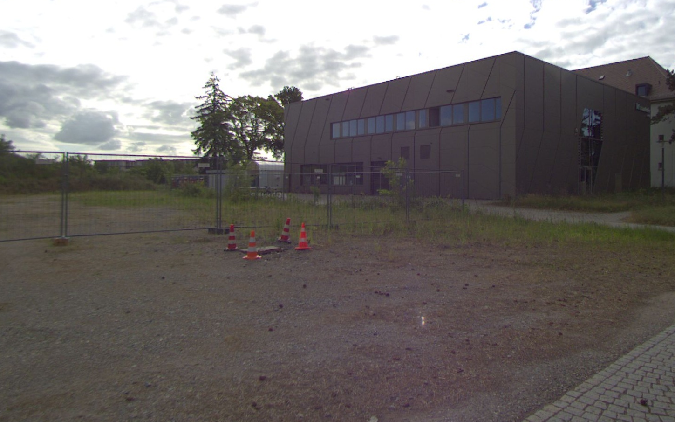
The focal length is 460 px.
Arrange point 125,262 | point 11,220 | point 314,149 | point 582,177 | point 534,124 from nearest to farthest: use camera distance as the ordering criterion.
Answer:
point 125,262 → point 11,220 → point 534,124 → point 582,177 → point 314,149

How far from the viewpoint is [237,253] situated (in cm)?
903

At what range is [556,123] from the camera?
33.8 metres

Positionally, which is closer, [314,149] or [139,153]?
[139,153]

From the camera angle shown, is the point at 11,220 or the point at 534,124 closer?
the point at 11,220

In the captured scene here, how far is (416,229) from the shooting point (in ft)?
46.0

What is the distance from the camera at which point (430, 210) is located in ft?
60.2

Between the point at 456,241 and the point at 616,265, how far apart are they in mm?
3467

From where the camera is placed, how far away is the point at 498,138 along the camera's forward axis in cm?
3164

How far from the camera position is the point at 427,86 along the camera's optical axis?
36553 mm

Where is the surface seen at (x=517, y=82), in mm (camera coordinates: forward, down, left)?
(30259, -8386, -12202)

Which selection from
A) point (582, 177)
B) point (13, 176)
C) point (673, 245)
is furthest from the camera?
point (13, 176)

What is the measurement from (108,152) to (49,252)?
110 inches

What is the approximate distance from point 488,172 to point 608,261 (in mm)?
24763

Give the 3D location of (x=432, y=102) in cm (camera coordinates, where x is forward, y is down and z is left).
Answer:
(3622, -836, -767)

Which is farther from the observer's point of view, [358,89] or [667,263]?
[358,89]

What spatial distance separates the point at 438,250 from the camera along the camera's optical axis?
32.4ft

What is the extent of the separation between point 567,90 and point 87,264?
36096 mm

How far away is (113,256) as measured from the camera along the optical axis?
8.85 meters

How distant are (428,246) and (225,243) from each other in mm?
4475

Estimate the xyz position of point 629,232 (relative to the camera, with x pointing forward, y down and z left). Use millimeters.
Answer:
(13046, 620, -8457)

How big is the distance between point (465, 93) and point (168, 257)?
96.3 ft

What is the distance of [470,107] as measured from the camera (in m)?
34.2
